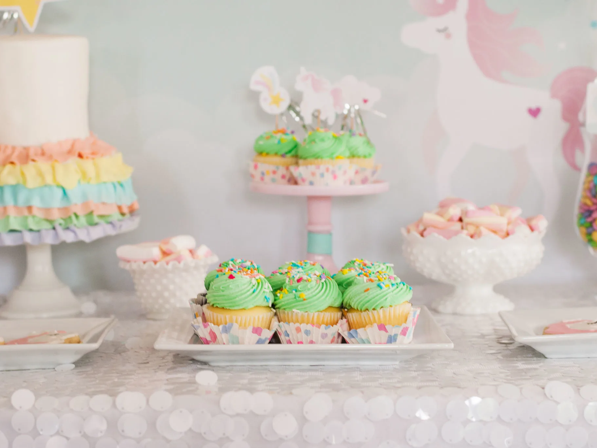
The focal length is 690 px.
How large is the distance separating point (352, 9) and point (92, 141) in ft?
1.85

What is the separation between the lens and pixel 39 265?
1.22 meters

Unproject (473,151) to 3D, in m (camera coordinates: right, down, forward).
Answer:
(0.35, -0.15, 1.38)

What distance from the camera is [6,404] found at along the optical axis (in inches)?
29.7

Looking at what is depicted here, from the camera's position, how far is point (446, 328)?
1.06m

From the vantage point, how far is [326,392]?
2.50 feet

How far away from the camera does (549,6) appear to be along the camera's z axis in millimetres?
1347

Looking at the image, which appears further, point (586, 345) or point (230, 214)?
point (230, 214)

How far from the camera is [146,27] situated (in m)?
1.37

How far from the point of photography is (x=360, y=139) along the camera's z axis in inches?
48.2

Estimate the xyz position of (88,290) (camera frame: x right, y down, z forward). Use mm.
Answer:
(-425, 135, 1407)

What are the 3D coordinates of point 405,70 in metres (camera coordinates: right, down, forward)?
(0.21, -0.30, 1.36)

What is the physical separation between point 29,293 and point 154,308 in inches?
9.5

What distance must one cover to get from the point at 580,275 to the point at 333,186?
59cm

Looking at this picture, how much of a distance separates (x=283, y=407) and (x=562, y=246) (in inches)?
34.3

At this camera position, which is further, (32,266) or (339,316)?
(32,266)

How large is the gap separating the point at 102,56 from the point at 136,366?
733mm

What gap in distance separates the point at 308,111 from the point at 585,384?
733 mm

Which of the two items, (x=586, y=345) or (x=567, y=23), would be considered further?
(x=567, y=23)

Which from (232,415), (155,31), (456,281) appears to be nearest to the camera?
(232,415)

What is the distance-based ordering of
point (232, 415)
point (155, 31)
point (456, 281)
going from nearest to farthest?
1. point (232, 415)
2. point (456, 281)
3. point (155, 31)

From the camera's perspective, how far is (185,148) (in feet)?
4.56

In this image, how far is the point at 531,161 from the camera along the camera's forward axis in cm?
138
